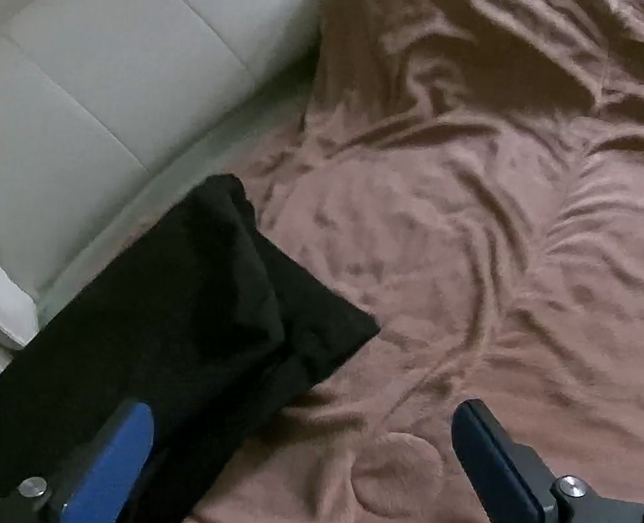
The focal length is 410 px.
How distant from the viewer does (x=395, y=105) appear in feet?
1.284

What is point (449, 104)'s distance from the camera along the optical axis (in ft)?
1.198

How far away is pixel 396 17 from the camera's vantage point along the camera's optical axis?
1.391 ft

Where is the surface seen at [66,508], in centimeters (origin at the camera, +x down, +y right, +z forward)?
(4.6, -4.8, 5.7)

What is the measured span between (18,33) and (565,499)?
0.771 meters

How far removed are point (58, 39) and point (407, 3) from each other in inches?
20.28

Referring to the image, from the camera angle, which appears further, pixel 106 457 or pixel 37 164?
pixel 37 164

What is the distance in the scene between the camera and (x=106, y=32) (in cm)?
53.1

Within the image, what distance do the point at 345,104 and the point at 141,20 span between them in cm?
40.0

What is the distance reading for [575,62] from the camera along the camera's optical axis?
326 millimetres

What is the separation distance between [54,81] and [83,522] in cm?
66.5

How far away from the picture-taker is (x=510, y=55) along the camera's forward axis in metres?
0.364

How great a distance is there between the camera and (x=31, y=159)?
1.698 feet

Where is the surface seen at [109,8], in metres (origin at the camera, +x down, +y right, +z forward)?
(-0.420, -0.334, 0.524)

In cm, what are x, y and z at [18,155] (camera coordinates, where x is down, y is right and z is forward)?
(-17.4, -45.9, 50.3)

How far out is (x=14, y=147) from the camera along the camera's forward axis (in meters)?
0.497

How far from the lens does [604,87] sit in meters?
0.312

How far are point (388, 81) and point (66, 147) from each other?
19.05 inches

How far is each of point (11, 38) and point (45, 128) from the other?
174mm
